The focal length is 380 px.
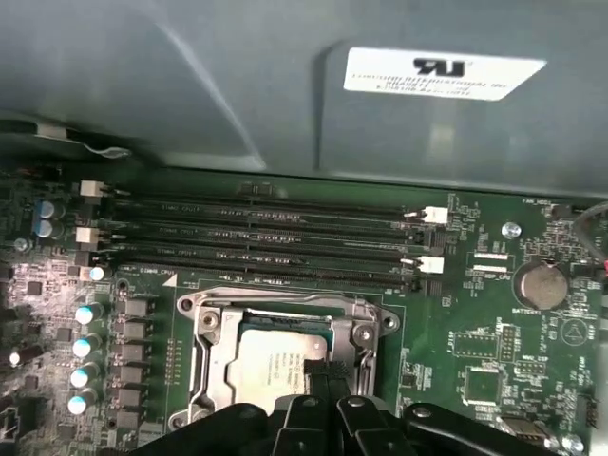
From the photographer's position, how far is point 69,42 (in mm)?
70

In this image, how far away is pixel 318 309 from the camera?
0.571 ft

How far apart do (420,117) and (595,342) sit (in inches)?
6.23

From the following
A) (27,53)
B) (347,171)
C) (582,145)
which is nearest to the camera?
(27,53)

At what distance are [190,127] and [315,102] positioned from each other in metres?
0.060

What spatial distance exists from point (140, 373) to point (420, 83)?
169 millimetres

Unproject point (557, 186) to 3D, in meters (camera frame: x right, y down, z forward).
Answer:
(0.105, -0.019, 0.154)

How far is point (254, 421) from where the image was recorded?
0.336 ft

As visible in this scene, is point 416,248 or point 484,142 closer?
point 484,142

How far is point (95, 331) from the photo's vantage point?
0.180m

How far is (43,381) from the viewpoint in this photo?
0.592 feet

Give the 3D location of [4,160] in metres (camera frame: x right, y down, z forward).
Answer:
(-0.146, -0.035, 0.181)

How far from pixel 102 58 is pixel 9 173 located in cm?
14.9

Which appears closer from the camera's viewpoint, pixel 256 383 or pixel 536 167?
pixel 536 167

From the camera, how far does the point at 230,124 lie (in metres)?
0.119

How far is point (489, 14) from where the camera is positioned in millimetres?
46

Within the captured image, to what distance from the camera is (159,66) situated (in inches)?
2.96

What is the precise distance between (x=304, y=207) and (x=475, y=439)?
112 mm

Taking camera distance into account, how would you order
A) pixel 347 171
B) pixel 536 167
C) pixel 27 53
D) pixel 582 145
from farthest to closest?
pixel 347 171
pixel 536 167
pixel 582 145
pixel 27 53

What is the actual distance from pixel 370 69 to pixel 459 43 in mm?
16

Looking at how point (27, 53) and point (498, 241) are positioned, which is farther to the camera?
point (498, 241)

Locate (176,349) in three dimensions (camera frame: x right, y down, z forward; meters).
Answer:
(-0.061, 0.055, 0.178)

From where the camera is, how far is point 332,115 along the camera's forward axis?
0.299 feet
